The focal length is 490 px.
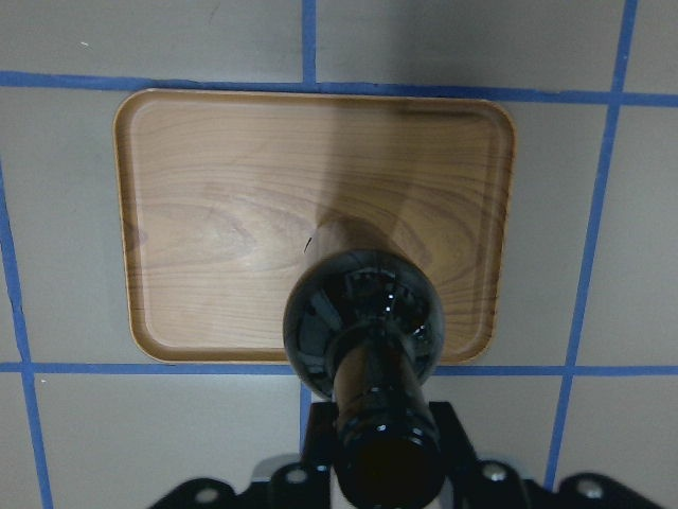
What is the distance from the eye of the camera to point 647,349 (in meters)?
0.45

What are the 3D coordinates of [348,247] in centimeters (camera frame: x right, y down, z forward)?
(0.2, -0.3, 23.3)

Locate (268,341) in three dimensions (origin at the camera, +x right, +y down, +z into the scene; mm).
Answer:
(-65, 77, 427)

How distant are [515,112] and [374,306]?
263 mm

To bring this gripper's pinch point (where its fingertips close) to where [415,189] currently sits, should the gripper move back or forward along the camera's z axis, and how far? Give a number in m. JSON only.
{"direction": "forward", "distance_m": 0.237}

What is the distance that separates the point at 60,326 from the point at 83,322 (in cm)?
1.9

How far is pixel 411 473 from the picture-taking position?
127mm

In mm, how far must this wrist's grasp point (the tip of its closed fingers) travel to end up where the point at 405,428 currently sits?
36

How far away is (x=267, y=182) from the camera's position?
15.37 inches

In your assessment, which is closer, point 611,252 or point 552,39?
point 552,39

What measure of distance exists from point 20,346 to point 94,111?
0.21 m

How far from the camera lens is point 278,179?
39.0cm

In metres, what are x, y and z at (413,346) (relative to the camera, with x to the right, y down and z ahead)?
(0.028, 0.038, 0.199)

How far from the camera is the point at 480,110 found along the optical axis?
38.4 centimetres

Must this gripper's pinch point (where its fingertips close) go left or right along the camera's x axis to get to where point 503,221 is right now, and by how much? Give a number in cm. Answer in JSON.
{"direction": "right", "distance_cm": 12.2}

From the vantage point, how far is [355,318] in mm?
195

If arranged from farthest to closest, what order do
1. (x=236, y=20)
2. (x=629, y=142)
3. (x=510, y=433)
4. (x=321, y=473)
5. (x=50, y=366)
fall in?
(x=510, y=433) > (x=50, y=366) > (x=629, y=142) > (x=236, y=20) > (x=321, y=473)

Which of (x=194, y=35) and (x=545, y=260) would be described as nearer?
(x=194, y=35)

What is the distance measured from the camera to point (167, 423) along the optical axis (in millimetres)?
447

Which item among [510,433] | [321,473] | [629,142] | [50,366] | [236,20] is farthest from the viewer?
[510,433]

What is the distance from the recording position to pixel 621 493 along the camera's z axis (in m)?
0.10

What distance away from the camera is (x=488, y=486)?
10.9 cm

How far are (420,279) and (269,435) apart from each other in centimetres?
30.4

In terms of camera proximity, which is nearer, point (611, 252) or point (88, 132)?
point (88, 132)

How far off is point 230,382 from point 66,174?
0.718 feet

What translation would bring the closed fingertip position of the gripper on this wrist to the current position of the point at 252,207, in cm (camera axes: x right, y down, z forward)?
(-8.5, -9.6, 23.4)

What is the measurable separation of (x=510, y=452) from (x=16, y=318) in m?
0.46
